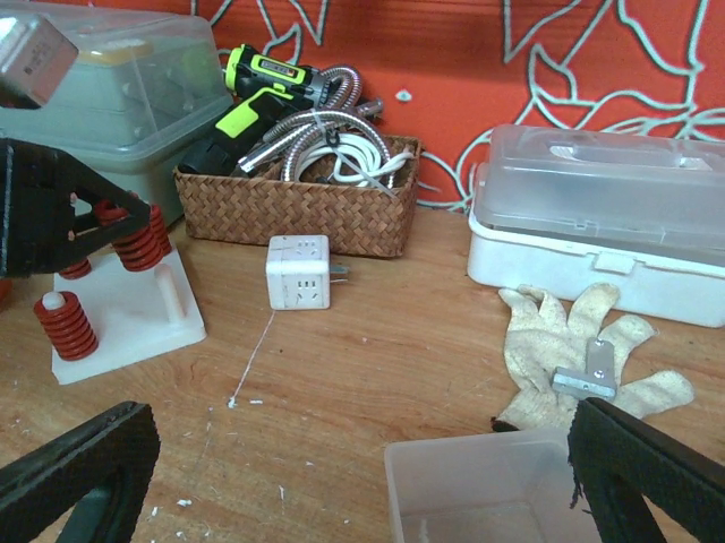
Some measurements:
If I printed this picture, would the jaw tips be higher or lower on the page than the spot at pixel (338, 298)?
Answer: The jaw tips are lower in the picture.
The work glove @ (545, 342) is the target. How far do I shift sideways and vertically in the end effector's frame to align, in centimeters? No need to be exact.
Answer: Move the gripper 16 cm right and 16 cm down.
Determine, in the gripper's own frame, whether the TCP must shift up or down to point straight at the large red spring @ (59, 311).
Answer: Move down.
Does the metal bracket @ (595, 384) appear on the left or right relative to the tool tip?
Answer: Easy: right.
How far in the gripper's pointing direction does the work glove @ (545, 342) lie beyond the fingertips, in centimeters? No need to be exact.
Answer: 26 cm.
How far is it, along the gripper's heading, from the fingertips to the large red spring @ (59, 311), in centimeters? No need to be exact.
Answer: 20 cm forward.
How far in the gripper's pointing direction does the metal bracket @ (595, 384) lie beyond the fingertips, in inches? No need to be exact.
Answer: Close to 8 in.
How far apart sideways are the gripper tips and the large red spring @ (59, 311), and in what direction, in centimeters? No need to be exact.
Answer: That's 23 cm left.
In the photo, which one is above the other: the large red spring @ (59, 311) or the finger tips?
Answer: The large red spring @ (59, 311) appears above the finger tips in the photo.
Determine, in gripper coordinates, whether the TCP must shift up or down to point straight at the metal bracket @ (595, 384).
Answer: The gripper should go down.
